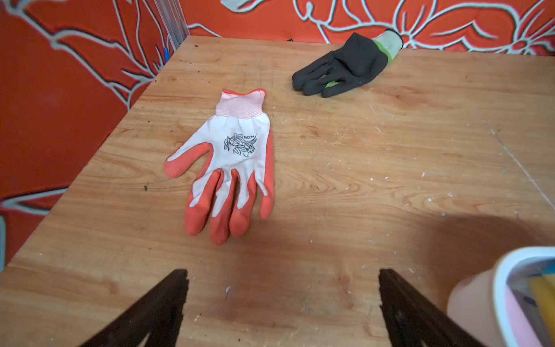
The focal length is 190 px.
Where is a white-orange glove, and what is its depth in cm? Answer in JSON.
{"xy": [234, 135], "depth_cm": 24.9}
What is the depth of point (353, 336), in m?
0.156
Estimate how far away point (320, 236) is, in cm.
19.7
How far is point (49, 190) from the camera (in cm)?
24.1
